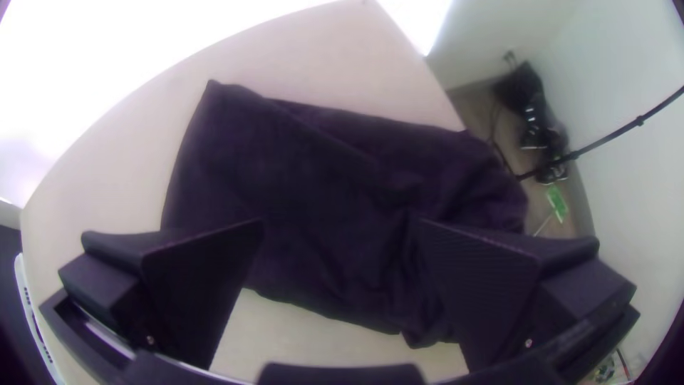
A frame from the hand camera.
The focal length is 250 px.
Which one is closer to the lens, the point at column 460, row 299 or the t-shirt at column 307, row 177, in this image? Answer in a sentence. For the point at column 460, row 299 versus the t-shirt at column 307, row 177, closer to the camera is the point at column 460, row 299.
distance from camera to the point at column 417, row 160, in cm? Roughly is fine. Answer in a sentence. The z-distance from the camera to the point at column 417, row 160 is 19 centimeters.
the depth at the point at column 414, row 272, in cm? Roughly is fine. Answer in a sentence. The range from the camera to the point at column 414, row 272 is 18 centimeters.
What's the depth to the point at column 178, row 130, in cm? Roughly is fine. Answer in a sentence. Looking through the camera, the point at column 178, row 130 is about 25 centimeters away.
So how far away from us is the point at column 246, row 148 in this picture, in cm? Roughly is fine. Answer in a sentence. The range from the camera to the point at column 246, row 148 is 20 centimeters.
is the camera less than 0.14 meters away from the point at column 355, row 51 no
